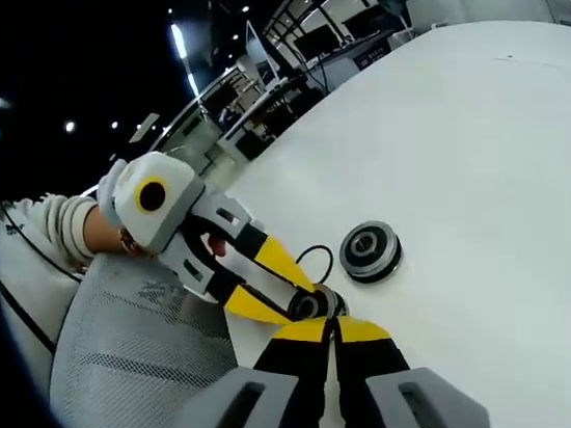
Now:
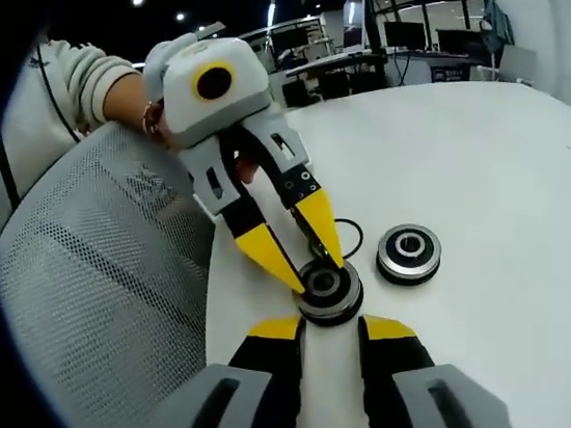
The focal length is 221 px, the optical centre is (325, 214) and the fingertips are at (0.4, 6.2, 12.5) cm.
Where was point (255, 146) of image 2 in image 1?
[209, 227]
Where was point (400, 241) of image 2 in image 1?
[355, 245]
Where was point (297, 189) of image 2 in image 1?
[250, 247]
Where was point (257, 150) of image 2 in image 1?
[213, 227]
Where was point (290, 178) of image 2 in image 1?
[242, 240]
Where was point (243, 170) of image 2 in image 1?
[216, 247]
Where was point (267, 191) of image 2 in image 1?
[238, 256]
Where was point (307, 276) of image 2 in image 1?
[294, 310]
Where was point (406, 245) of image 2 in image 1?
[362, 246]
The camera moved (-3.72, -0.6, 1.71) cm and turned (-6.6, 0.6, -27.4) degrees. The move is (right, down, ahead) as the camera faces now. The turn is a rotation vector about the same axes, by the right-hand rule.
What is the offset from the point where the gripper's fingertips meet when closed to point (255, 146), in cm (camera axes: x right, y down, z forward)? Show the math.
Match in image 1: (209, 227)
Lens distortion: too large to triangulate
Estimated depth ≈ 14.9 cm
Right of the camera ≈ -5.0 cm
Down from the camera ≈ -4.9 cm
Offset = (right, down, depth) − fingertips = (-5.0, -4.9, 14.9) − (0.4, 6.2, 12.5) = (-5.4, -11.1, 2.4) cm
Between the fingers? no
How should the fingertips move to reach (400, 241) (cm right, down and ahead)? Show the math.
Match in image 1: (355, 245)
Lens distortion: small
With the camera's turn undone = (355, 245) rotated by (6.6, -0.6, 27.4) degrees = (341, 230)
Disparity in x = 341 − 400 = -59 px
Pixels from centre = 341 − 325 = 16 px
Depth = (focal length × move right − pixels from centre × move ahead) ÷ disparity = (221 × (-3.72) − 16 × 1.71) ÷ (-59) = (-822.12 − 27.36) ÷ (-59) = -849.48 ÷ (-59) = 14.4 cm
Right of the camera ≈ 5.1 cm
Down from the camera ≈ 1.9 cm
Offset = (right, down, depth) − fingertips = (5.1, 1.9, 14.4) − (0.4, 6.2, 12.5) = (4.7, -4.3, 1.9) cm
Between the fingers? no
